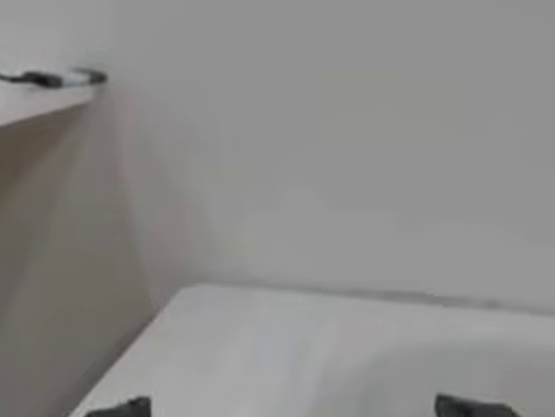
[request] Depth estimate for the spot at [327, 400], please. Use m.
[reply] 0.543 m.
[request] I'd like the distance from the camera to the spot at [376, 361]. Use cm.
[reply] 60.1 cm.
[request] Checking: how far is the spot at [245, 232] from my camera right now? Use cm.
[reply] 75.2 cm.
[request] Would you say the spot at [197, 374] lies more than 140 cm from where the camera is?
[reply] No.
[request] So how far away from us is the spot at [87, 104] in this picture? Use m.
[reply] 0.755 m.
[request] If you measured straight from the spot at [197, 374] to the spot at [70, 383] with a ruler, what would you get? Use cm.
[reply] 33.0 cm.
